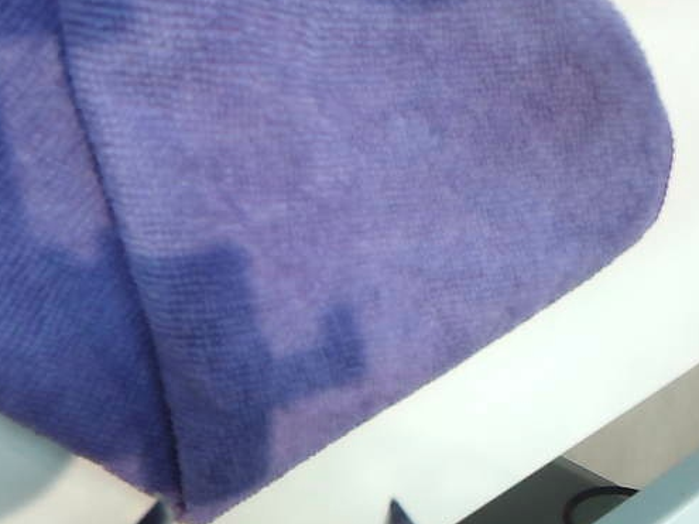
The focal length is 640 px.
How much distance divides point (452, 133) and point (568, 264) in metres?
0.053

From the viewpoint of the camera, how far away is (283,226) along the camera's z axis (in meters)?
0.156

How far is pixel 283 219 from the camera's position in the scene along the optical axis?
0.511 feet

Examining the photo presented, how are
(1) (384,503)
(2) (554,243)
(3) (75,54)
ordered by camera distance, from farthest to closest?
(1) (384,503)
(2) (554,243)
(3) (75,54)

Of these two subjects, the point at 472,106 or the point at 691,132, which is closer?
the point at 472,106

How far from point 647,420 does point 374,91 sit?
0.192 metres

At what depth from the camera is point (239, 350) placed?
0.489ft

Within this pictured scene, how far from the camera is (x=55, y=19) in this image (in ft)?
0.430

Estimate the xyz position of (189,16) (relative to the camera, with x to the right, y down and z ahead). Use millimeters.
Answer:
(-33, -51, 133)

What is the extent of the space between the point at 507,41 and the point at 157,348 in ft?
0.383

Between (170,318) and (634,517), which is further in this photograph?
(634,517)

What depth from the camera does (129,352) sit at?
0.149 m

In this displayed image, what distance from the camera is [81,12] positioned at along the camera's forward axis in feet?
0.401

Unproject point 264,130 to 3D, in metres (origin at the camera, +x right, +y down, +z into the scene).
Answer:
(-0.020, -0.031, 0.152)

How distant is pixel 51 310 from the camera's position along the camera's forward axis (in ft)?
0.466

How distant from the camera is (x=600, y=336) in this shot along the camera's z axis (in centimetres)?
24.1

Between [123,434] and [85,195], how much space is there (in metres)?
0.058

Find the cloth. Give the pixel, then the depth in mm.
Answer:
(300, 212), 159 mm
